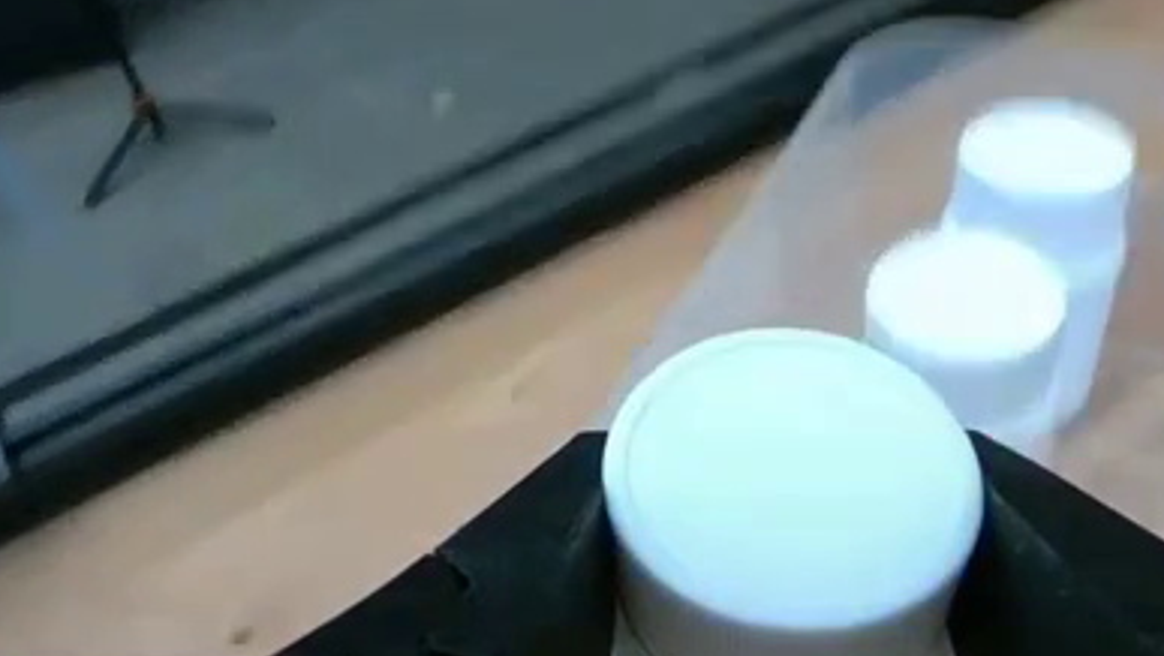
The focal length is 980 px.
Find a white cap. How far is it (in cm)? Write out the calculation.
Pixel: (792, 476)
Opposite edges: (606, 459), (955, 583)
Apparent size = √((955 - 606)² + (583 - 459)²) = 370 px
Real size ≈ 3.4 cm
Distance = focal length · real size / apparent size = 980 · 3.4 / 370 = 9.0 cm
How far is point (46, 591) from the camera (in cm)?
24.4
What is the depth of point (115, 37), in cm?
227.8
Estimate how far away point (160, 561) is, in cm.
24.7
